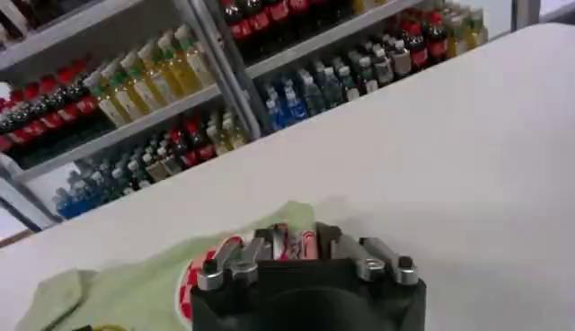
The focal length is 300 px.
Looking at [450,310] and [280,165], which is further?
[280,165]

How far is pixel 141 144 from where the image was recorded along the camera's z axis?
1332 mm

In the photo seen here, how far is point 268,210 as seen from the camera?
290 millimetres

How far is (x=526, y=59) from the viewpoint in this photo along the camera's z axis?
0.328 metres

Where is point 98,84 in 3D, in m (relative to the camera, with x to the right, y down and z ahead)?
(-0.676, -0.302, 1.034)

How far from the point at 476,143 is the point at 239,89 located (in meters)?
0.855

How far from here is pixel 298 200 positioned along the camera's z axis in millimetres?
286

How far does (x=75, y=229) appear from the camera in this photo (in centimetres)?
41.5

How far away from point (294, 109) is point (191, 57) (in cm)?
40.3

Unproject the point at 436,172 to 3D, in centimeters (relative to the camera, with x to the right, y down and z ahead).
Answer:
(12.2, 0.1, 24.8)

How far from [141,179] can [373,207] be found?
3.904 ft

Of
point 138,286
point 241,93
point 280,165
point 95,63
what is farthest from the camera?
point 95,63

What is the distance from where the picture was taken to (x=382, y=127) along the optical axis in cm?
33.1

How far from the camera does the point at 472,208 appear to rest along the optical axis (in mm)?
208

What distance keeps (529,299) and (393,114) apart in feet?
0.753

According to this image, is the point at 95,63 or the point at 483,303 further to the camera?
the point at 95,63

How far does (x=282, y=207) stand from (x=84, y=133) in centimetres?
114.9

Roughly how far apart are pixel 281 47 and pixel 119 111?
2.086ft

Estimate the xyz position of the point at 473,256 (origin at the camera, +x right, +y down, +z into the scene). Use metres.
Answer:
(0.112, 0.052, 0.181)

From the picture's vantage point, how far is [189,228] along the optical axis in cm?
31.7

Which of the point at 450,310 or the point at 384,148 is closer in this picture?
the point at 450,310

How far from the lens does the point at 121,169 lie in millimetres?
1207

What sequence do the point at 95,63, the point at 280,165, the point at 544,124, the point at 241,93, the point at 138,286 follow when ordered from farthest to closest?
1. the point at 95,63
2. the point at 241,93
3. the point at 280,165
4. the point at 138,286
5. the point at 544,124
